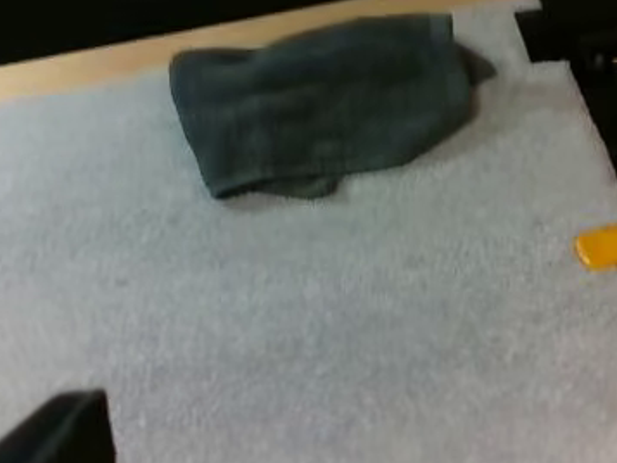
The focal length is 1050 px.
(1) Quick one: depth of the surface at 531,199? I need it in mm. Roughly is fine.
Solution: It's 608 mm away.
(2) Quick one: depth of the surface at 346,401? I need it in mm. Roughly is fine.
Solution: It's 523 mm away.
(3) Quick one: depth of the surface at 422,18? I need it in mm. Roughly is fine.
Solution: It's 700 mm away.
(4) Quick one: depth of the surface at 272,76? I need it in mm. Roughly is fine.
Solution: It's 663 mm away.
